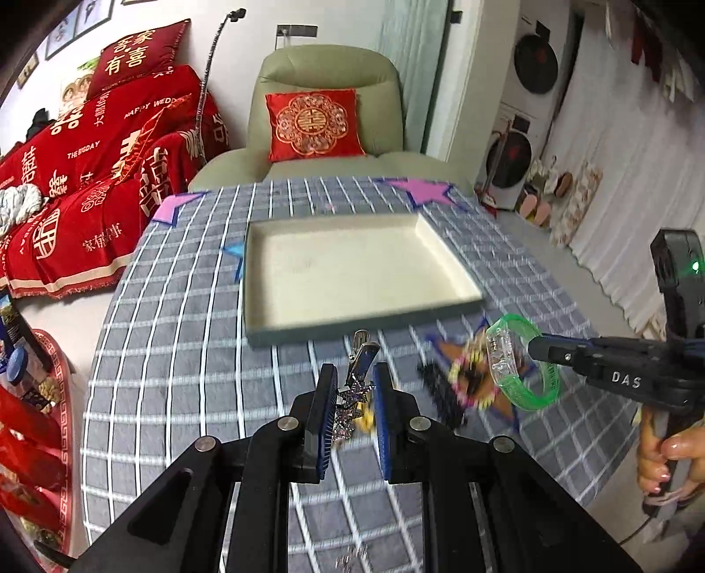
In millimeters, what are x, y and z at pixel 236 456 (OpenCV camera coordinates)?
(-34, 44, 62)

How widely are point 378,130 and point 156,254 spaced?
115.8cm

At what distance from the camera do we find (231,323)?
289 mm

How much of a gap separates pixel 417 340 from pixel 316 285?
141 mm

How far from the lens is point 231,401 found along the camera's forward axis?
227 mm

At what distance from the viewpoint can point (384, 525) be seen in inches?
6.57

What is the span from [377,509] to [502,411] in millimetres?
167

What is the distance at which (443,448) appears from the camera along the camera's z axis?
62 millimetres

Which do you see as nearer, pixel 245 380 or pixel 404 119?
pixel 245 380

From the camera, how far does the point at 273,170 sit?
3.007ft

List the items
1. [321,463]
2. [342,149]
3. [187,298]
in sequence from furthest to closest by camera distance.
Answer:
[342,149], [187,298], [321,463]

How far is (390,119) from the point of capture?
1136 mm

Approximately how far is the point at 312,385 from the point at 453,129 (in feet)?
4.500

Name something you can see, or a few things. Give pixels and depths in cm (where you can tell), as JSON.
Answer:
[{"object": "bracelet", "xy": [520, 322]}, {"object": "dark comb", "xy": [443, 395], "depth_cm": 25.2}, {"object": "silver hair clip", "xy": [361, 355], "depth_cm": 12.3}, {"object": "shallow cream tray", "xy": [350, 327]}, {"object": "green armchair", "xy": [326, 71], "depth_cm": 96.7}, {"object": "red-covered sofa", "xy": [102, 146]}]

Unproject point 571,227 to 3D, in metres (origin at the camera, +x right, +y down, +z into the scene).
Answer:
(1.749, -0.603, 1.628)

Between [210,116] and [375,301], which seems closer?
[375,301]

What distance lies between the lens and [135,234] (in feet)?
2.640

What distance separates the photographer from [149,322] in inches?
10.62
